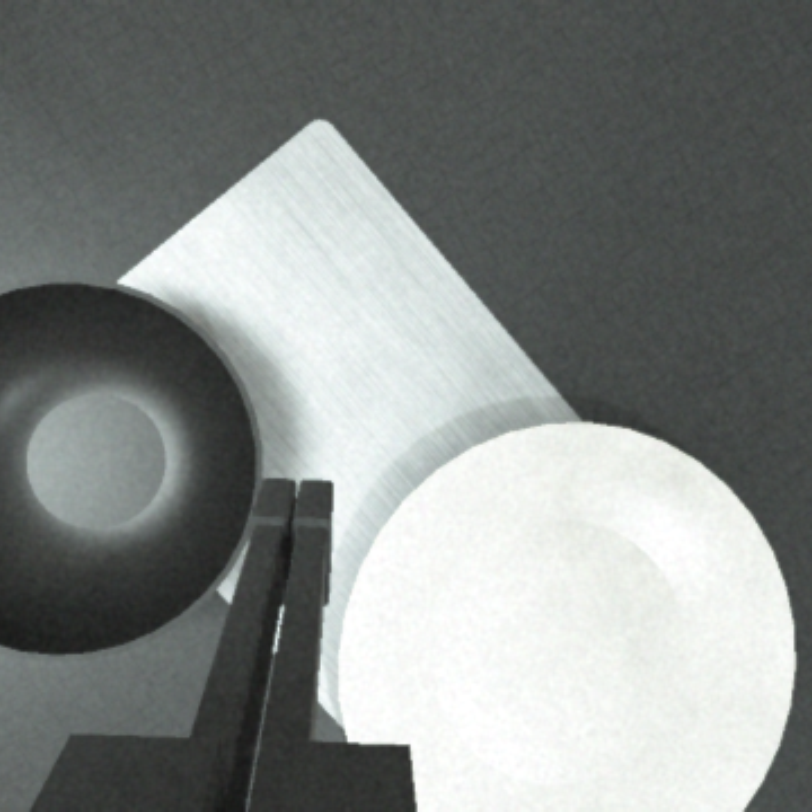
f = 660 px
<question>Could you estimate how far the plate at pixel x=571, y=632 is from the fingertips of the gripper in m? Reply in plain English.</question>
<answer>It's 0.26m.</answer>
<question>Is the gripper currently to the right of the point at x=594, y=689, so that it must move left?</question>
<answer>No.</answer>
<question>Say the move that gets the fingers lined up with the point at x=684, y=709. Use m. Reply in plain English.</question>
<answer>0.19m right and 0.19m down, then it's aligned.</answer>
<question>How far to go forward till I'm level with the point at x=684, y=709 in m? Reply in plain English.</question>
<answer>0.16m.</answer>
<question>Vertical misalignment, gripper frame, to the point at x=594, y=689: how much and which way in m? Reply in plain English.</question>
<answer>Jog 0.18m down.</answer>
